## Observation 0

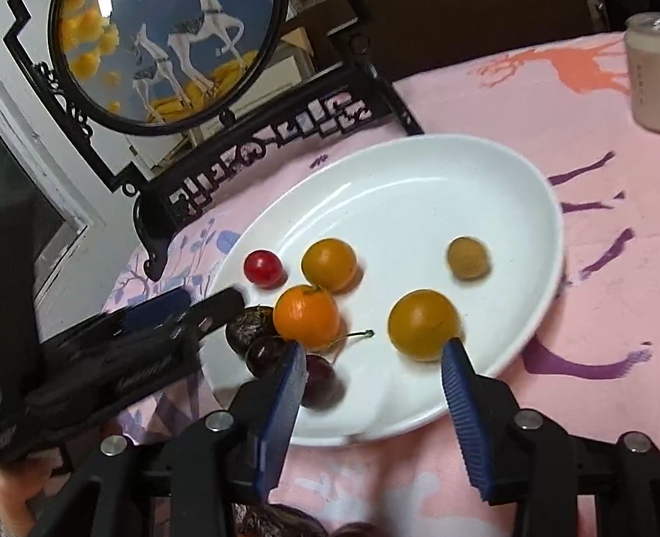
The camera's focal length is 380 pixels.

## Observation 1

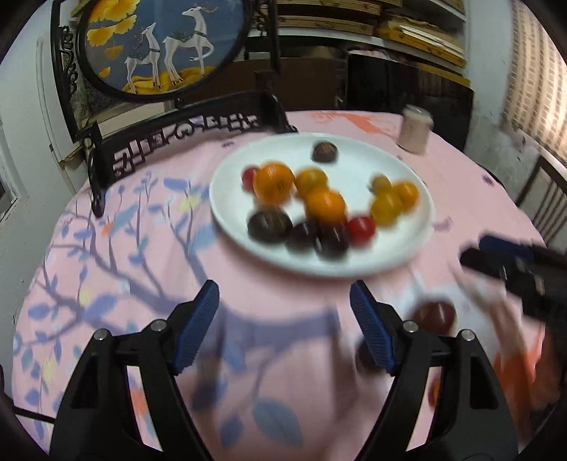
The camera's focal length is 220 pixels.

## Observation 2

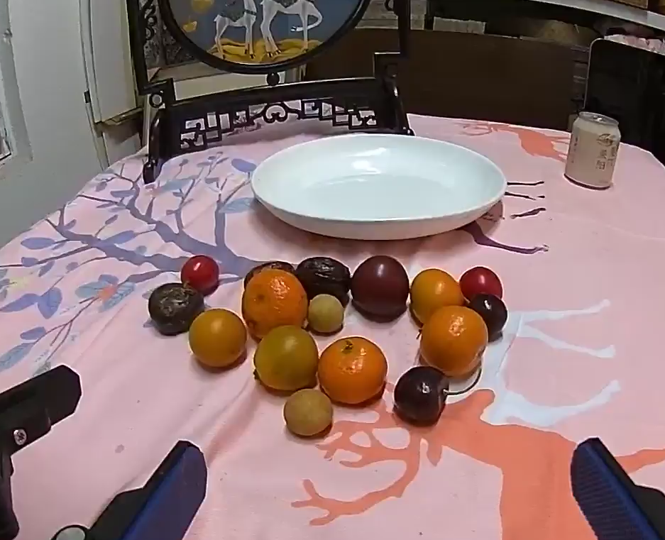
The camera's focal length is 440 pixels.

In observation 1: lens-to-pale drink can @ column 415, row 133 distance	34.2 cm
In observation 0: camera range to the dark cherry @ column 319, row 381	20.0 cm
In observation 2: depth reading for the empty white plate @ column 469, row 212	34.7 cm
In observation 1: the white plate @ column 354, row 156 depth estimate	31.2 cm
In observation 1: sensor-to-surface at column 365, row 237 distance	18.3 cm
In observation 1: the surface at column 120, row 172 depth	30.7 cm
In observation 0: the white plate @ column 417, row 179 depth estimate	29.9 cm
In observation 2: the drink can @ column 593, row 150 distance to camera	45.2 cm
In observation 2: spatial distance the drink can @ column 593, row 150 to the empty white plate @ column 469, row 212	25.1 cm
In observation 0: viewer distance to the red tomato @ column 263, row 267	28.5 cm
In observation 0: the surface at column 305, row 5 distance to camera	98.5 cm
